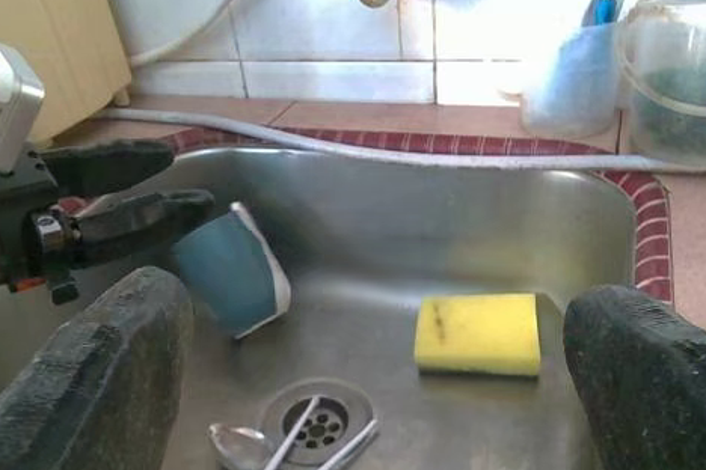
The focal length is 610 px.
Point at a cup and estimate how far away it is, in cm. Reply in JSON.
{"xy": [233, 270], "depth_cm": 46.4}
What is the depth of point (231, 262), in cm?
46.2
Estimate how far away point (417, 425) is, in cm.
45.0
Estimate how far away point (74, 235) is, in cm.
26.7
